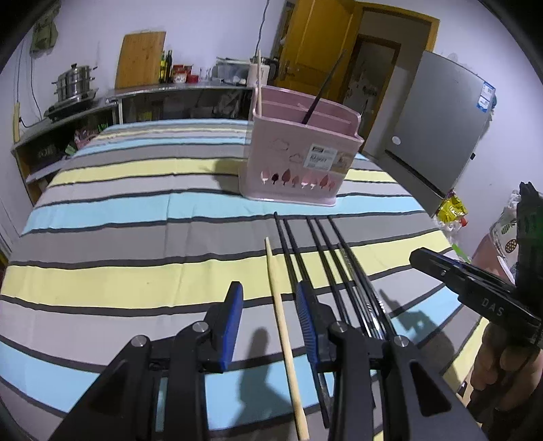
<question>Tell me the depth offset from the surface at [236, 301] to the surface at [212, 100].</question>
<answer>~1244 mm</answer>
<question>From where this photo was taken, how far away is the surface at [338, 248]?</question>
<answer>~243 mm</answer>
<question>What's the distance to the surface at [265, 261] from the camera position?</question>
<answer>~206 mm</answer>
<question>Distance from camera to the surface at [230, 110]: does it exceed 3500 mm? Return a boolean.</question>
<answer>False</answer>
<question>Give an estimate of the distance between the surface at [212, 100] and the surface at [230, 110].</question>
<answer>~184 mm</answer>
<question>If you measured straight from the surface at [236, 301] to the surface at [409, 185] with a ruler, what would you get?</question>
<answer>~1287 mm</answer>
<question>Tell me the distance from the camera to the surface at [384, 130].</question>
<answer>~2423 mm</answer>
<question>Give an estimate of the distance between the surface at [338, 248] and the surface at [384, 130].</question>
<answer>~3087 mm</answer>
